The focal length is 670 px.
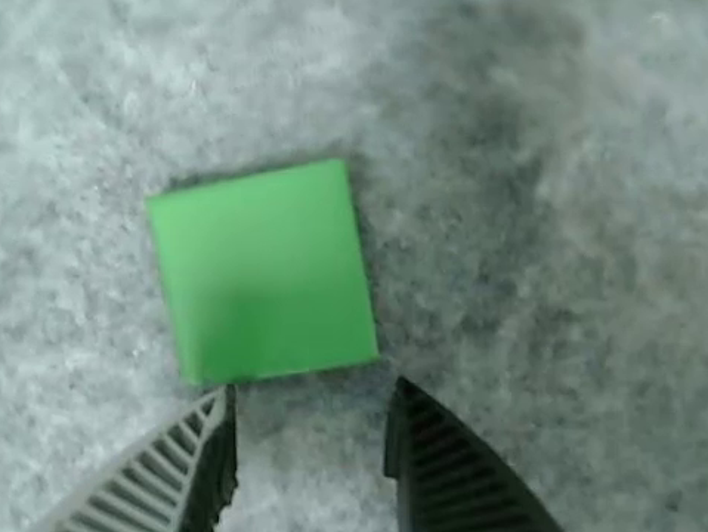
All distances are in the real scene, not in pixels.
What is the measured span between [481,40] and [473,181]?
0.024m

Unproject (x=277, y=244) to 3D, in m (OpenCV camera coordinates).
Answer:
(-0.013, -0.004, 0.112)

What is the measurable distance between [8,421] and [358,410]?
0.225 feet

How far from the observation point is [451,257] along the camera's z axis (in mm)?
123

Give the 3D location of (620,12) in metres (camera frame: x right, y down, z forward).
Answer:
(0.045, -0.043, 0.121)

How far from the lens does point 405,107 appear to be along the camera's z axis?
0.121 metres

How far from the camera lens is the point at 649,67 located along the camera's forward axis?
12.1 cm

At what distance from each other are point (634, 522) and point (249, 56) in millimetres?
110

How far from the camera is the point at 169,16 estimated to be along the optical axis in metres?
0.120

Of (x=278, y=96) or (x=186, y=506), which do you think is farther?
(x=278, y=96)

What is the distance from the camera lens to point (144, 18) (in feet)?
0.393

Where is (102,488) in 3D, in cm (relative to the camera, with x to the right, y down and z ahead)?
(-3.5, 3.1, 9.0)

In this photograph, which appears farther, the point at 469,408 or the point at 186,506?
the point at 469,408

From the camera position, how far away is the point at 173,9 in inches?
4.71

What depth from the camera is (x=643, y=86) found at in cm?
12.1

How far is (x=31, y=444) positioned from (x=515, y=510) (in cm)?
9.2

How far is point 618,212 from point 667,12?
34mm

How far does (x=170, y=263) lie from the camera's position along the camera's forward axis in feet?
0.371

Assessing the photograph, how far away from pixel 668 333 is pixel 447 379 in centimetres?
4.0

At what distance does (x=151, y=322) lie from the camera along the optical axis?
0.124m
